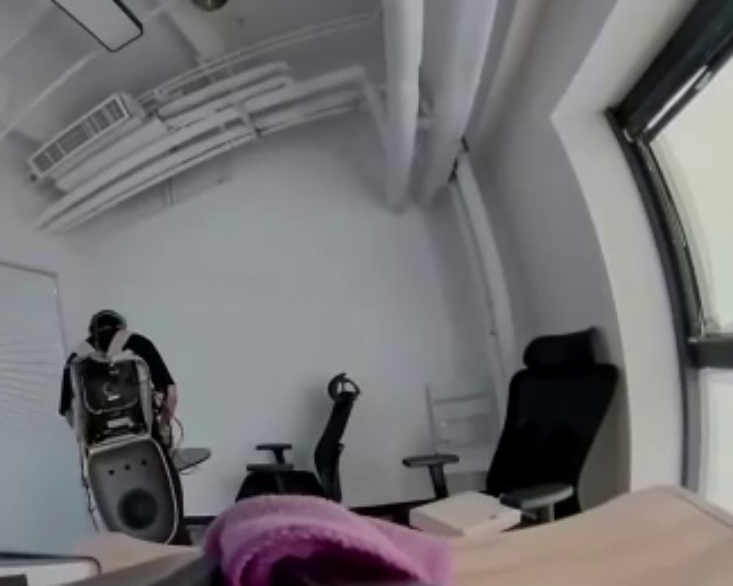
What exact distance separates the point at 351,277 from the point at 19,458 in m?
2.596

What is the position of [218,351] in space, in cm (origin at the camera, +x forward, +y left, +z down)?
(219.4, 101.2, 38.3)

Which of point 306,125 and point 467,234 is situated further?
point 306,125

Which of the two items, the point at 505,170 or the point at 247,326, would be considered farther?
the point at 247,326

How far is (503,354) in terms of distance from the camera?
1.759 meters

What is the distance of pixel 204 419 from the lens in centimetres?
207.4

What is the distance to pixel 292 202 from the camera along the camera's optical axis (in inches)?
95.70

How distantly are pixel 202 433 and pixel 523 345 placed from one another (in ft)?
6.809

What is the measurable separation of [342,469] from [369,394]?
1.706 ft

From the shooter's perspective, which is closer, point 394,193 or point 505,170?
point 505,170

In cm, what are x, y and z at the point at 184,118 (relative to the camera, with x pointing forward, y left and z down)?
(202.2, 109.3, -121.7)

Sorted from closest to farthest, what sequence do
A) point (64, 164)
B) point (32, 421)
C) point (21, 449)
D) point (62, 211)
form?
point (21, 449), point (32, 421), point (64, 164), point (62, 211)

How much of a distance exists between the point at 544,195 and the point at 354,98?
1341mm

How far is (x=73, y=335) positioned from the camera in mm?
2113

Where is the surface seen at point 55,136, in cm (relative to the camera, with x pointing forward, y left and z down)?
(165.1, 189.0, -119.8)

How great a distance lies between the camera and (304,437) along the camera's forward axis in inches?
81.38

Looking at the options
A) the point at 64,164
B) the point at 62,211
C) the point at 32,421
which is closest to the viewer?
the point at 32,421

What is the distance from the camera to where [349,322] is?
2.235 meters

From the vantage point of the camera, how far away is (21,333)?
1.634 meters

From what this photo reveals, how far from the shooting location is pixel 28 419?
1456 millimetres

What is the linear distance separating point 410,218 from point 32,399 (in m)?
2.930

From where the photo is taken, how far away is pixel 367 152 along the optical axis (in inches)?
97.76

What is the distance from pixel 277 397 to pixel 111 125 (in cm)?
209.6
